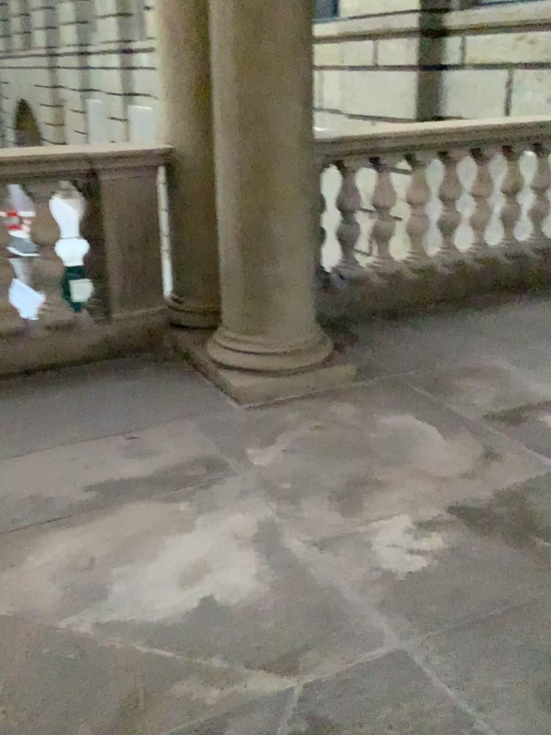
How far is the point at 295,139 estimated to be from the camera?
129 inches

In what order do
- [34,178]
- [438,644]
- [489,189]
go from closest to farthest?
[438,644] → [34,178] → [489,189]

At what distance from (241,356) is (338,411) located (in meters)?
0.48

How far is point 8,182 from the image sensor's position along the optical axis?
358 cm

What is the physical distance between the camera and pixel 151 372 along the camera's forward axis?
3767 mm

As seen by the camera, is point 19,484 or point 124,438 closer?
point 19,484

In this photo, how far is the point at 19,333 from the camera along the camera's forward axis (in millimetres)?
3771

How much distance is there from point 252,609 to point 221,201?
175cm

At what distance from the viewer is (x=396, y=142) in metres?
4.40

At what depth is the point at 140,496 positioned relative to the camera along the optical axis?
2.75 meters

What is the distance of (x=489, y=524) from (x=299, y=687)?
0.91m

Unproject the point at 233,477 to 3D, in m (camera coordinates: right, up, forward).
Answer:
(-0.15, -0.38, 2.86)

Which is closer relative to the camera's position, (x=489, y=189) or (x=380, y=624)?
(x=380, y=624)

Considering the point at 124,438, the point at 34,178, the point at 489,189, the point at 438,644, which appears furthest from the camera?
the point at 489,189

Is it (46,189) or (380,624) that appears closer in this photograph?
(380,624)

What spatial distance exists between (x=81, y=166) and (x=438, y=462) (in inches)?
80.4

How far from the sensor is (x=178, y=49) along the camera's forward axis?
11.9ft

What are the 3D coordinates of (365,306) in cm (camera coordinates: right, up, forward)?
(50, 34, 454)

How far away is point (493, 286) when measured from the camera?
4907mm

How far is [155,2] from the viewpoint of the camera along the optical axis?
11.9 feet

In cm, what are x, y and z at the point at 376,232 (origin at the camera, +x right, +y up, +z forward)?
(57, 76, 460)

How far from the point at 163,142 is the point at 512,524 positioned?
7.82ft

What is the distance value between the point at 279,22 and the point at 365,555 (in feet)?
6.48
